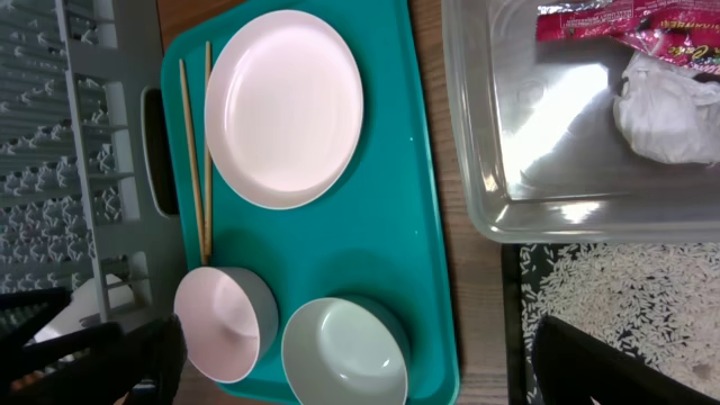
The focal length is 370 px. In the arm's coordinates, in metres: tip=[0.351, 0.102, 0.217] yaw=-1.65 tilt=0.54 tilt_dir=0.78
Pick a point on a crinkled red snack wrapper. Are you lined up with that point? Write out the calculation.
Crinkled red snack wrapper: at (668, 28)
Where the gripper would land: (472, 223)
Error right in the image ≈ 0.110 m
Error up in the image ≈ 0.123 m
Image right, in the arm's axes = (cos(yaw), sin(yaw)) = (cos(-1.65), sin(-1.65)) = (-0.079, -0.997)
Image up, in the arm's axes = (-sin(yaw), cos(yaw)) = (0.997, -0.079)
Move = error right · image right + error up · image up = 0.110 · (-0.079, -0.997) + 0.123 · (0.997, -0.079) = (0.114, -0.119) m
Goal = tip + move = (0.351, 0.102) + (0.114, -0.119) = (0.465, -0.017) m
Distance to move = √(0.114² + (-0.119)²) = 0.165 m
Lined up (within 0.02 m)? 0.165 ≥ 0.02, so no
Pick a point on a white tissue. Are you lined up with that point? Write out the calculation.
White tissue: at (666, 105)
Where the gripper would land: (472, 223)
Error right in the image ≈ 0.112 m
Error up in the image ≈ 0.081 m
Image right, in the arm's axes = (cos(yaw), sin(yaw)) = (cos(-1.65), sin(-1.65)) = (-0.079, -0.997)
Image up, in the arm's axes = (-sin(yaw), cos(yaw)) = (0.997, -0.079)
Move = error right · image right + error up · image up = 0.112 · (-0.079, -0.997) + 0.081 · (0.997, -0.079) = (0.072, -0.118) m
Goal = tip + move = (0.351, 0.102) + (0.072, -0.118) = (0.423, -0.016) m
Distance to move = √(0.072² + (-0.118)²) = 0.138 m
Lined up (within 0.02 m)? 0.138 ≥ 0.02, so no
